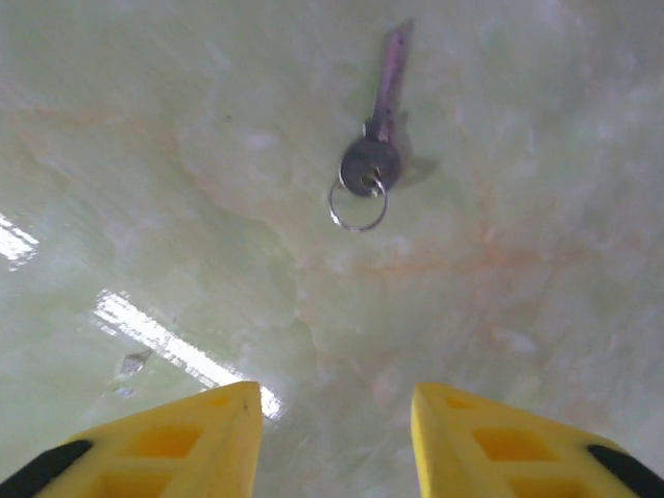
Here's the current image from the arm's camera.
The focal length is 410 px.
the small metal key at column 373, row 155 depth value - 12 cm
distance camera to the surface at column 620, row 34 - 13 cm
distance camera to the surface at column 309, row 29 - 10 cm
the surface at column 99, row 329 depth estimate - 11 cm
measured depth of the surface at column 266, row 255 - 12 cm
